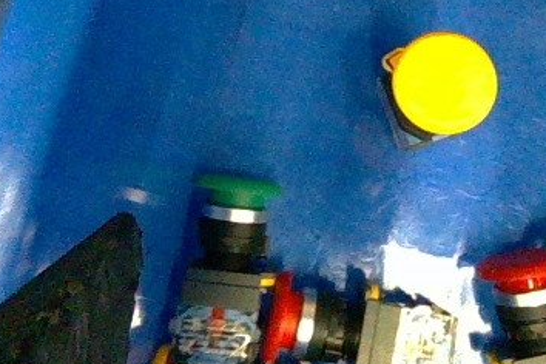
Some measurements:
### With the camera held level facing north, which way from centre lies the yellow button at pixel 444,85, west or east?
east

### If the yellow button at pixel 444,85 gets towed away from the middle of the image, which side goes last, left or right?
left

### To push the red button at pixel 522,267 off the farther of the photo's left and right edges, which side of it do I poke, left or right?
right

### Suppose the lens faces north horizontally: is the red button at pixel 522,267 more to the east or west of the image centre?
east

